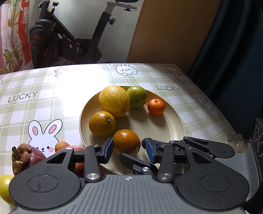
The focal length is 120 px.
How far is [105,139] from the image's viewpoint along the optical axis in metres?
0.196

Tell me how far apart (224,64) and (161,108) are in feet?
1.295

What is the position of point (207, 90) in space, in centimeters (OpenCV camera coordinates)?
(35.7, -9.4, 46.8)

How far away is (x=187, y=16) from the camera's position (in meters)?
0.354

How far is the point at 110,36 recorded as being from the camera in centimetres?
106.6

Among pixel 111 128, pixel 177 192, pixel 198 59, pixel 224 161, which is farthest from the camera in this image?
pixel 198 59

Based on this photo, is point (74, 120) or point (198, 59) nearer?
point (74, 120)

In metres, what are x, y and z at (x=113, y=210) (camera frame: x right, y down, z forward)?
(-0.007, 0.042, 0.039)

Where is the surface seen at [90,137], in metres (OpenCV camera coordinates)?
(-0.062, 0.043, 0.188)

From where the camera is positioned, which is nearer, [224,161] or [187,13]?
[224,161]

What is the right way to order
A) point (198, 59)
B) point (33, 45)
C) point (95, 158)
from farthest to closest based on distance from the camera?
point (33, 45)
point (198, 59)
point (95, 158)

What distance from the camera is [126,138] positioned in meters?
0.144

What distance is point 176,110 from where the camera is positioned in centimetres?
30.0

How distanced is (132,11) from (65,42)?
2.291ft

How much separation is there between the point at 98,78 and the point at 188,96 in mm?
277

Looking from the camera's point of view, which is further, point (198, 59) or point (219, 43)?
point (198, 59)

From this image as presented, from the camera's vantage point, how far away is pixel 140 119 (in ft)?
0.806

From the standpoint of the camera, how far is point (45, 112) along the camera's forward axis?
0.206 metres

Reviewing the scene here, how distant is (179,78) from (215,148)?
34.6 centimetres

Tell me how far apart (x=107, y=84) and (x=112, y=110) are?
131 millimetres

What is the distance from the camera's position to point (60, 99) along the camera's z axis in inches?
9.37

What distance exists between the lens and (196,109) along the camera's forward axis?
32.6cm

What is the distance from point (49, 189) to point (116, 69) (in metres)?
0.364
